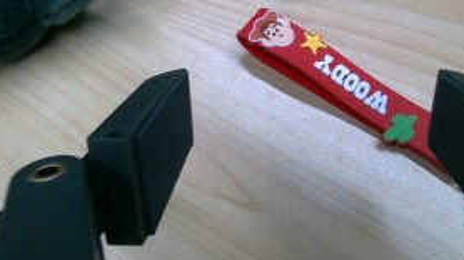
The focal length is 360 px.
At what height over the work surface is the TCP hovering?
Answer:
The tips are 30 mm up.
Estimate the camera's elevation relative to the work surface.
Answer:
The camera is at 130 mm.
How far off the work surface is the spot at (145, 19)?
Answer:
It's 0 mm up.
